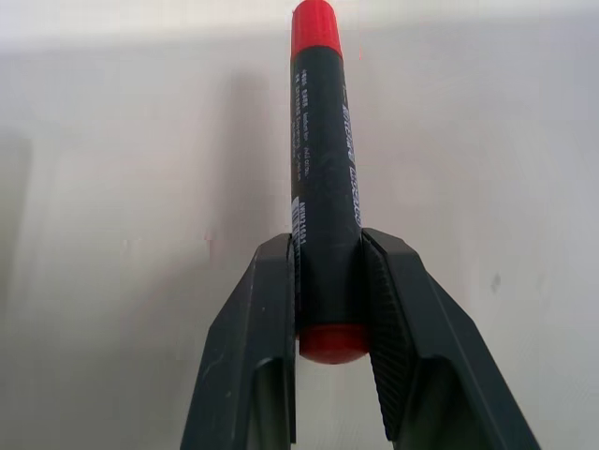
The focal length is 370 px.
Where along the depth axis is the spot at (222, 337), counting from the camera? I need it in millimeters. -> 63 mm
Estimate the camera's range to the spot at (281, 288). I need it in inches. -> 3 in
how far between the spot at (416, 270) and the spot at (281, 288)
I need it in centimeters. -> 3 cm
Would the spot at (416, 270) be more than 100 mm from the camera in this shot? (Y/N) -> N
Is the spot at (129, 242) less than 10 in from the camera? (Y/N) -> Y
